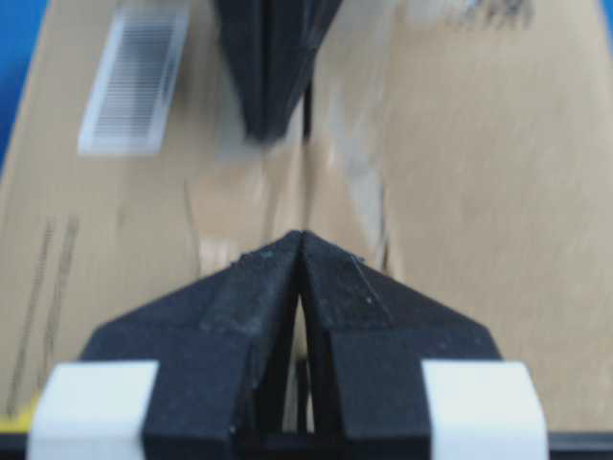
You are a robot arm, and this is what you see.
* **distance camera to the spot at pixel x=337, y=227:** 17.8 centimeters
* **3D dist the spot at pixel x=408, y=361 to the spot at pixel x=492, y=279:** 10.7 centimeters
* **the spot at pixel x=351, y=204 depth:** 18.1 centimeters
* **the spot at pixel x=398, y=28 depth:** 21.5 centimeters
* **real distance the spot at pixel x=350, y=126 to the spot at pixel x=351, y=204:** 2.9 centimeters
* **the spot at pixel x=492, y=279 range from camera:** 16.7 centimeters
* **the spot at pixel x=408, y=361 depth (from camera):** 6.9 centimeters
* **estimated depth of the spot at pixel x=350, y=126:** 19.6 centimeters
